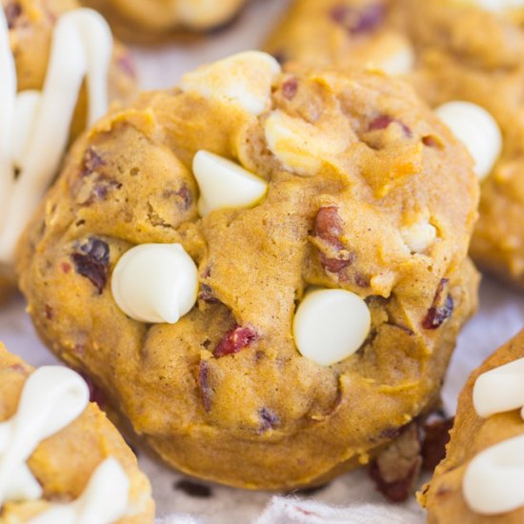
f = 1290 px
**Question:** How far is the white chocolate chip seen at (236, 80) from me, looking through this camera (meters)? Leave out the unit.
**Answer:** 0.17

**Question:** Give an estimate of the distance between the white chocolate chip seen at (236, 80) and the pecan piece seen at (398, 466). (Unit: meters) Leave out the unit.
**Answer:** 0.05

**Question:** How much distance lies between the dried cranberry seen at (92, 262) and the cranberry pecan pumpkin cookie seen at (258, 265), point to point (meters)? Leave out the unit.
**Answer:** 0.02

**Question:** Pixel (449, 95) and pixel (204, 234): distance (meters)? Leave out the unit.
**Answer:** 0.05

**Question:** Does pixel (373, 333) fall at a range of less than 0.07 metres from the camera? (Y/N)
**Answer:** N

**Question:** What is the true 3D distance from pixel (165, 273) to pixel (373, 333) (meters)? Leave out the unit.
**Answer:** 0.03

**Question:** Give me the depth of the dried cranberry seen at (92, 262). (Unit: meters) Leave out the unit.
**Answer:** 0.16

